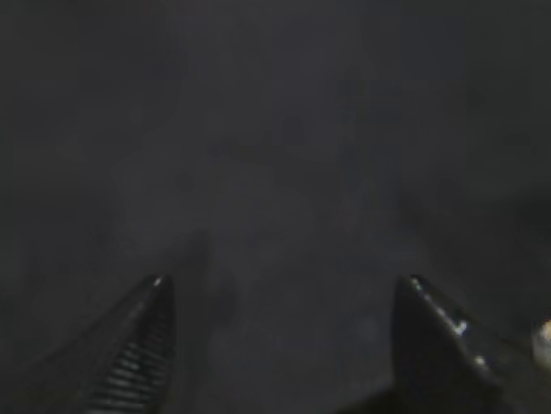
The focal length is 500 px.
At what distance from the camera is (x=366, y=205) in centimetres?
34.7

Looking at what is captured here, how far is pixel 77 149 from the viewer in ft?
1.16

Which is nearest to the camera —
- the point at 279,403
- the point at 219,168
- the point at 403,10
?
the point at 279,403

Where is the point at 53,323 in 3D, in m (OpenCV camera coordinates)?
(-0.139, 0.072, 0.318)

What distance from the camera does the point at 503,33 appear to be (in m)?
0.39

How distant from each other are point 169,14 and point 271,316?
0.25m

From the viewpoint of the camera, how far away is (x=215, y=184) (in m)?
0.35

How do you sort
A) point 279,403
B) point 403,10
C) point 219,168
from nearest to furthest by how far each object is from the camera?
point 279,403, point 219,168, point 403,10

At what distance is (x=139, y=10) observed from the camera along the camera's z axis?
0.39 metres

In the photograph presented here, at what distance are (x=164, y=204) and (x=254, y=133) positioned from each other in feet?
0.27

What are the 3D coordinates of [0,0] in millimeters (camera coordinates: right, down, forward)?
(-218, -163, 387)

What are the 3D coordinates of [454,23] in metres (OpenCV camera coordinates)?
(0.143, -0.147, 0.393)

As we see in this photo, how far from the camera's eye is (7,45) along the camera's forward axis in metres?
0.38

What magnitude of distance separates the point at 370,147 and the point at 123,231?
183 mm

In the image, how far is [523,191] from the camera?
0.35 m

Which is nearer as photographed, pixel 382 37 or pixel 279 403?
pixel 279 403

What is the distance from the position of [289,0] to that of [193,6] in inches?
3.05

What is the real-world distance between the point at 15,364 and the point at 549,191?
1.211 feet

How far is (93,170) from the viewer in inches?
13.74

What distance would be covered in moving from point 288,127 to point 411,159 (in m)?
0.09

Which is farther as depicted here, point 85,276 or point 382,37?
point 382,37

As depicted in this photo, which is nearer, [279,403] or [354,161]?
[279,403]

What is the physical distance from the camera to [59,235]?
0.34 meters
